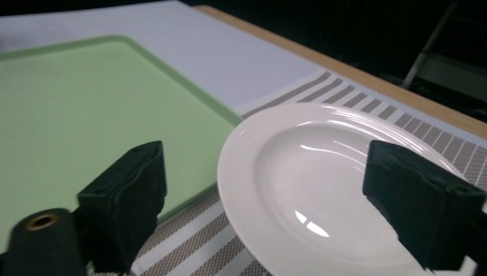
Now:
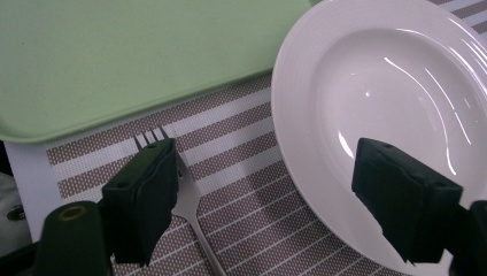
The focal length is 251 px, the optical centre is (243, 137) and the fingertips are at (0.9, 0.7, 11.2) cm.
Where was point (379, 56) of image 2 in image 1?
[298, 147]
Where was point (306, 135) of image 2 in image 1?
[263, 221]
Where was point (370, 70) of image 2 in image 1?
[297, 158]
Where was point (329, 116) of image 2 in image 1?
[280, 201]
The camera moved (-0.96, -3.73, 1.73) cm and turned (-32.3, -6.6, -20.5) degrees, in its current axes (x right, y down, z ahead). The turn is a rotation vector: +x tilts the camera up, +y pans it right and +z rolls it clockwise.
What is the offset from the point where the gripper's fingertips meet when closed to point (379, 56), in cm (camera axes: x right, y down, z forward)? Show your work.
In image 1: (298, 147)
Lens distortion: small
With the camera's turn undone = (298, 147) rotated by (32.3, 6.6, 20.5) degrees = (359, 23)
Parallax in y = 23 − 56 = -33 px
Pixels from centre = 23 − 137 = -114 px
Depth = (focal length × move down − pixels from centre × move ahead) ÷ parallax = (251 × (-3.73) − (-114) × 1.73) ÷ (-33) = (-936.23 − (-197.22)) ÷ (-33) = -739.01 ÷ (-33) = 22.4 cm
Right of the camera ≈ 12.3 cm
Down from the camera ≈ -7.3 cm
From the fingertips = (right, down, depth) − fingertips = (12.3, -7.3, 22.4) − (0.9, 0.7, 11.2) = (11.4, -8.0, 11.2) cm
If I closed now, would that point be between the fingertips? no
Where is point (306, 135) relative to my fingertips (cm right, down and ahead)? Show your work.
In image 1: (263, 221)
Lens distortion: small
With the camera's turn undone = (263, 221) rotated by (32.3, 6.6, 20.5) degrees = (287, 85)
Parallax in y = 85 − 135 = -50 px
Pixels from centre = 85 − 137 = -52 px
Depth = (focal length × move down − pixels from centre × move ahead) ÷ parallax = (251 × (-3.73) − (-52) × 1.73) ÷ (-50) = (-936.23 − (-89.96)) ÷ (-50) = -846.27 ÷ (-50) = 16.9 cm
Right of the camera = (x − centre x) × depth ÷ focal length = (306 − 243) × 16.9 ÷ 251 = 4.2 cm
Down from the camera = (y − centre y) × depth ÷ focal length = (135 − 137) × 16.9 ÷ 251 = -0.1 cm
From the fingertips = (right, down, depth) − fingertips = (4.2, -0.1, 16.9) − (0.9, 0.7, 11.2) = (3.3, -0.8, 5.7) cm
If I closed now, would that point be between the fingertips? no
